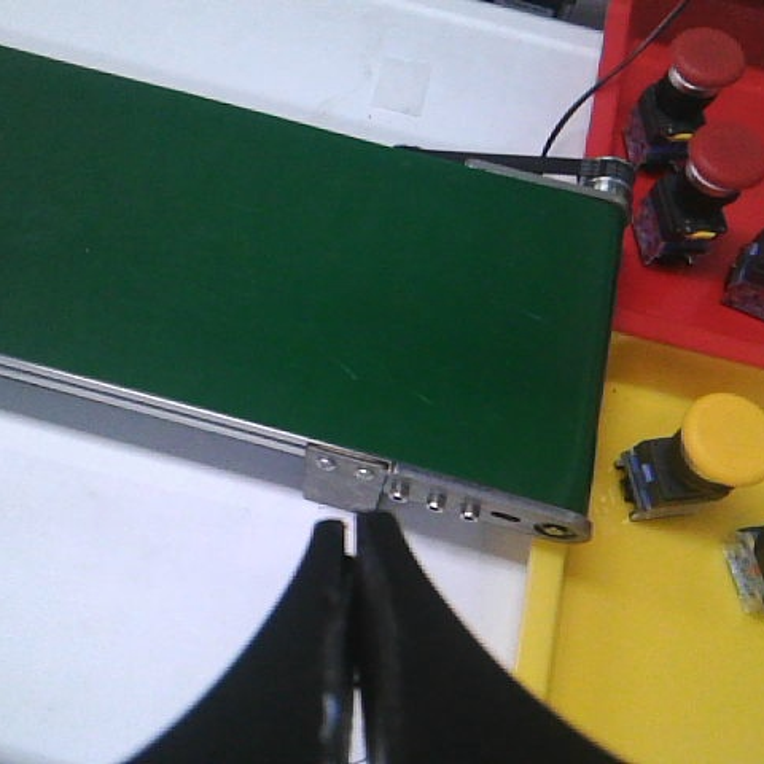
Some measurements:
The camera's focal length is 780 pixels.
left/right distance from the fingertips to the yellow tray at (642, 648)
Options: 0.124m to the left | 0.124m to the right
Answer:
0.124m to the right
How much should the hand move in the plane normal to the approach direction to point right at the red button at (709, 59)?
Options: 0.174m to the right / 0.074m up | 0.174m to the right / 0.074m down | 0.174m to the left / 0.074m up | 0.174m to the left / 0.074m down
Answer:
0.174m to the right / 0.074m up
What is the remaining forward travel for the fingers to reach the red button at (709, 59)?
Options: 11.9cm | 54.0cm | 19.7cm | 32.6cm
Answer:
32.6cm
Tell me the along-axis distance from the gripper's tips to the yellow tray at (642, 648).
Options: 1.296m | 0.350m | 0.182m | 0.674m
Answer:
0.182m
